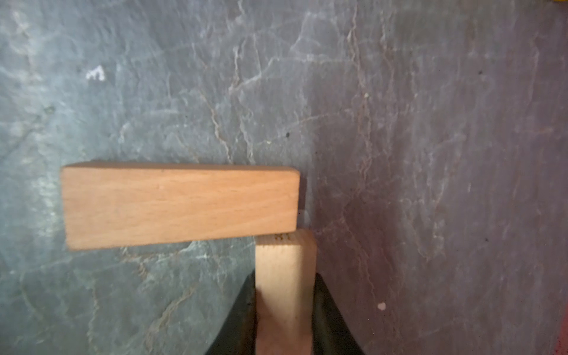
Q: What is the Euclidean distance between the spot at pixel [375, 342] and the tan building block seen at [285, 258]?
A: About 11.0 centimetres, straight-line.
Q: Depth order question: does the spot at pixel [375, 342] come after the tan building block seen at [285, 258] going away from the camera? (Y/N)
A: Y.
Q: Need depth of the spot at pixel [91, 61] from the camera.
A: I'd estimate 6.8 centimetres.
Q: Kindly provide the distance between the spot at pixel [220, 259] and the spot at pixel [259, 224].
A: They're about 2.9 centimetres apart.
